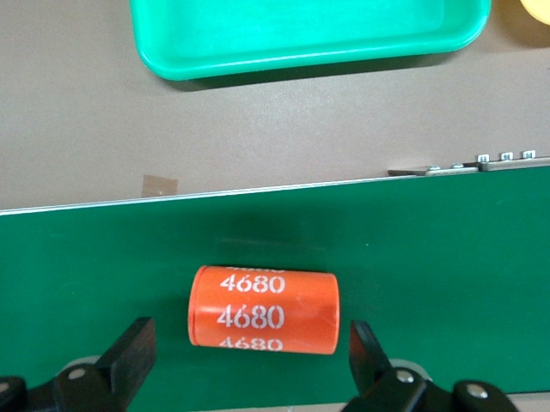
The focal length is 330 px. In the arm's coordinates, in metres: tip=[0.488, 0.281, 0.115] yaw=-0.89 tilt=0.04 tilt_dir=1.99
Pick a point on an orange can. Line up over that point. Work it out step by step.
Orange can: pixel (243, 308)
Where the gripper would land: (257, 319)
Gap right in the image ≈ -0.007 m
Gap up in the image ≈ 0.006 m
Image right, in the arm's axes = (cos(yaw), sin(yaw)) = (cos(-0.89), sin(-0.89)) = (0.629, -0.777)
Image up, in the arm's axes = (-sin(yaw), cos(yaw)) = (0.777, 0.629)
Move = gap right × image right + gap up × image up = -0.007 × (0.629, -0.777) + 0.006 × (0.777, 0.629) = (0.000, 0.009) m
Goal = tip + move = (0.488, 0.281) + (0.000, 0.009) = (0.488, 0.290) m
Distance to move = √(0.000² + 0.009²) = 0.009 m
Lined up before the move (within 0.02 m)? 0.009 < 0.02, so yes
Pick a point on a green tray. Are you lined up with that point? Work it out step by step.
Green tray: pixel (187, 39)
Where the gripper would land: (257, 319)
Gap right in the image ≈ -0.061 m
Gap up in the image ≈ 0.182 m
Image right, in the arm's axes = (cos(yaw), sin(yaw)) = (cos(-0.89), sin(-0.89)) = (0.629, -0.777)
Image up, in the arm's axes = (-sin(yaw), cos(yaw)) = (0.777, 0.629)
Move = gap right × image right + gap up × image up = -0.061 × (0.629, -0.777) + 0.182 × (0.777, 0.629) = (0.103, 0.162) m
Goal = tip + move = (0.488, 0.281) + (0.103, 0.162) = (0.591, 0.443) m
Distance to move = √(0.103² + 0.162²) = 0.192 m
Lined up (within 0.02 m)? 0.192 ≥ 0.02, so no
